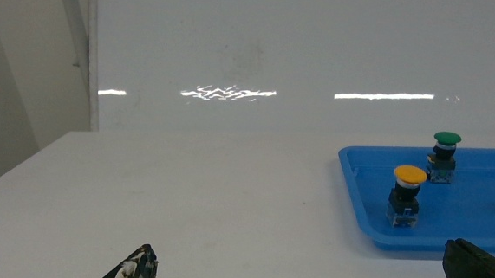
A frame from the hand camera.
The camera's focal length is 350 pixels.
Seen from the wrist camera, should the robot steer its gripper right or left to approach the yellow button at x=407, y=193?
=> right
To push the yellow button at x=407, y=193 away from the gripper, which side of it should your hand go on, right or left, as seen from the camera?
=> left
